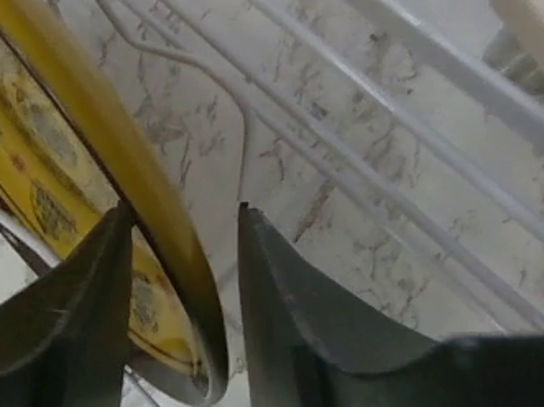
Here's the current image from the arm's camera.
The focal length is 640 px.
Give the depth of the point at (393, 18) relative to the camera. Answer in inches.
Approx. 8.5 in.
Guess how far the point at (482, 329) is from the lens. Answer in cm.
Approx. 20.5 cm.
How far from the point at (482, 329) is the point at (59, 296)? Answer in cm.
Approx. 14.8 cm.
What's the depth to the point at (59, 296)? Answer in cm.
Approx. 9.3 cm.
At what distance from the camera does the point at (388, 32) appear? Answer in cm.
Approx. 21.7 cm.
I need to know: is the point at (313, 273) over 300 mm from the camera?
Nope.
